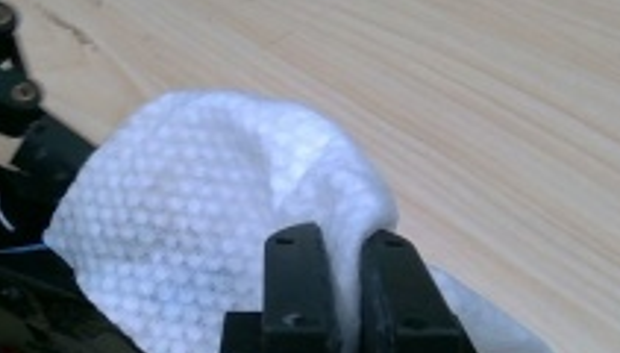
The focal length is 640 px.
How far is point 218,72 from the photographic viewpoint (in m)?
0.291

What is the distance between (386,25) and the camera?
1.028 feet

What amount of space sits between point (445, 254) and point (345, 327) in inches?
4.94

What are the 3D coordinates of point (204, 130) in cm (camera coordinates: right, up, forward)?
(-2.0, 0.8, 11.9)

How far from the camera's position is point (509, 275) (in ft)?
0.675

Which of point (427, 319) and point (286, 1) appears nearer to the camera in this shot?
point (427, 319)

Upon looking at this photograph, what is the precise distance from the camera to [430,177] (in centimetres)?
23.8

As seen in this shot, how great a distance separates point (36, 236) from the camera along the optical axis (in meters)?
0.144

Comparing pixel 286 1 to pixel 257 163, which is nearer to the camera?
pixel 257 163

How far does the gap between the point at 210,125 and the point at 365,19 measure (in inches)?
8.42

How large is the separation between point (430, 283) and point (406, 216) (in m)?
0.141

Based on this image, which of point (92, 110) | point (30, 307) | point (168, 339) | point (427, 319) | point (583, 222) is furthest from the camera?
point (92, 110)

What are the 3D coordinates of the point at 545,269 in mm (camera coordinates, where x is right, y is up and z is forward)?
(75, -30, 207)

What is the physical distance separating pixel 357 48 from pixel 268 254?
0.221m

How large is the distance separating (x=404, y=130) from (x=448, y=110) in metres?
0.023

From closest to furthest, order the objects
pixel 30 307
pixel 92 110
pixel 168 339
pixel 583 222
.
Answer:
pixel 168 339
pixel 30 307
pixel 583 222
pixel 92 110

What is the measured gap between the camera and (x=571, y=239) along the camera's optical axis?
0.707 feet

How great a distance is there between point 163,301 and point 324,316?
4.5cm

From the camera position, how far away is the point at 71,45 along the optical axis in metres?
0.313

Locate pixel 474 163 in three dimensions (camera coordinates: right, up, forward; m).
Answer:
(0.061, 0.004, 0.243)

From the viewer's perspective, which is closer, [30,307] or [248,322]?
[248,322]

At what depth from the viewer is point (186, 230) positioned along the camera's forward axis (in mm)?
114

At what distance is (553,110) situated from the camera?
263 millimetres
